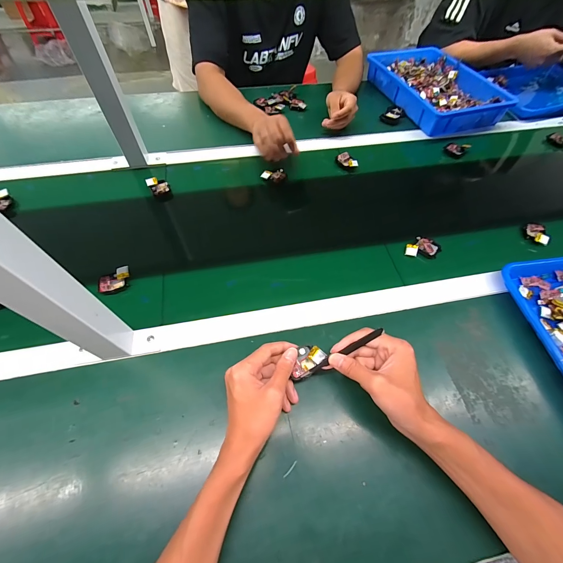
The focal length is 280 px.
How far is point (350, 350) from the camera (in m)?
0.350
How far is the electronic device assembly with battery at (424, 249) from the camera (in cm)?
52.3
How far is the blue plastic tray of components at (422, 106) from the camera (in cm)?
78.4
